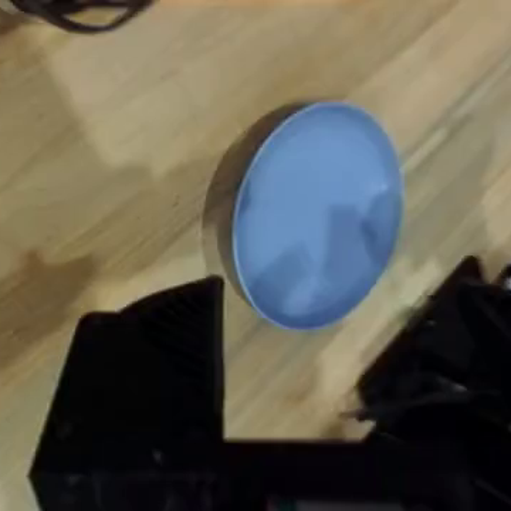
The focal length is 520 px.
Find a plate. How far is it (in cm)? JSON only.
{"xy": [321, 213], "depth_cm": 42.6}
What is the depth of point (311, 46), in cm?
38.6
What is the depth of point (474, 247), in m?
0.584
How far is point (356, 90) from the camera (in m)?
0.423
